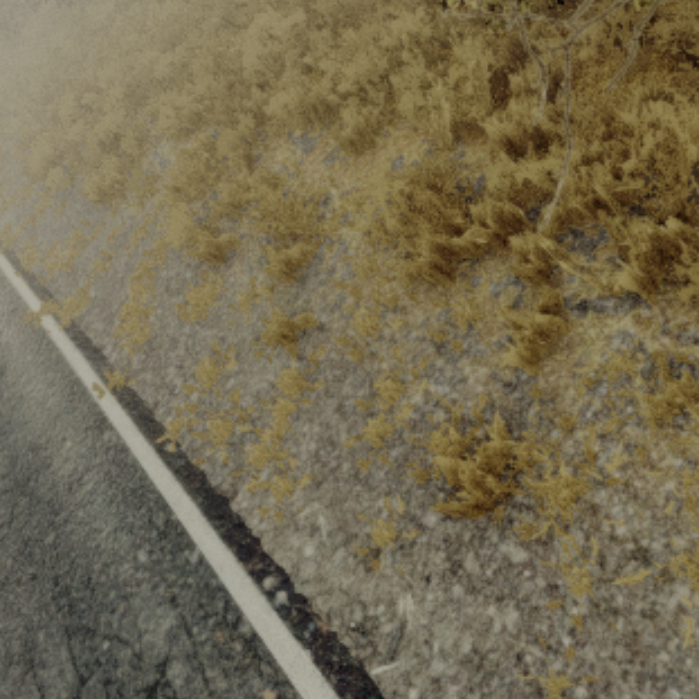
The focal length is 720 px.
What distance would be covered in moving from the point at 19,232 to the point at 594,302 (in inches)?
458

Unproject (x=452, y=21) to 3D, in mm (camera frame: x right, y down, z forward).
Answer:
(931, -2994, 6267)

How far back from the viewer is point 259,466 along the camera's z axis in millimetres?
5659

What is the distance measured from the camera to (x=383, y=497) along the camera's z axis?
189 inches

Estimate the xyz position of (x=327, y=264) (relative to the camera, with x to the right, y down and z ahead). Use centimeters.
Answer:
(-21, -77, 624)

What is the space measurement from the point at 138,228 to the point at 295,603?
5.88 metres

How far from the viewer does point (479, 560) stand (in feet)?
13.8

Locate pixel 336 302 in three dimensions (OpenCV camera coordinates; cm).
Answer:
(-13, -42, 594)

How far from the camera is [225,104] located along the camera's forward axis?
838 cm

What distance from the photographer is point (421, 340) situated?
16.8ft

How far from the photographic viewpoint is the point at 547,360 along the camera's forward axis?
14.5 ft

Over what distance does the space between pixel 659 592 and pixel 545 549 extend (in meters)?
0.58

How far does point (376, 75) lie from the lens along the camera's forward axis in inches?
268

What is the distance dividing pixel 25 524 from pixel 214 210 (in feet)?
12.4

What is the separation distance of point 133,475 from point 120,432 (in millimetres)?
662

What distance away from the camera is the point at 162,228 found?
8786mm

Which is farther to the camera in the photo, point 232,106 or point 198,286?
point 232,106

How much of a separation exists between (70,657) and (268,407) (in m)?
2.47

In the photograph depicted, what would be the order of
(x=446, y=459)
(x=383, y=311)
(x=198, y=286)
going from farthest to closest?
(x=198, y=286)
(x=383, y=311)
(x=446, y=459)

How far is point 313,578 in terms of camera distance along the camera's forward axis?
15.9 feet

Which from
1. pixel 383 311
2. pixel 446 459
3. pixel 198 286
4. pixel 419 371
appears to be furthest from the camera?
pixel 198 286

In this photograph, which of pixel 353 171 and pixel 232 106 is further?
pixel 232 106

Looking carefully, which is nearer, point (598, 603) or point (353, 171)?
point (598, 603)
